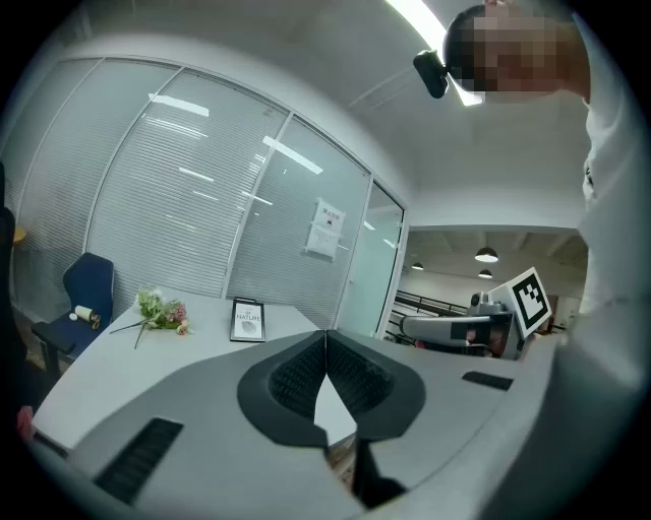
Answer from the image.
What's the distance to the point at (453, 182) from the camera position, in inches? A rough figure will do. approximately 73 in
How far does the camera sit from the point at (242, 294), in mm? approximately 1027 mm
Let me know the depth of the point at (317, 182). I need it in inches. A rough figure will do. approximately 51 in
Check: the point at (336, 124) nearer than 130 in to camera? yes
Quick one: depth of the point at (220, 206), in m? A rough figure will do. approximately 0.89 m
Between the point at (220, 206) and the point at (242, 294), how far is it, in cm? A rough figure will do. approximately 64 cm
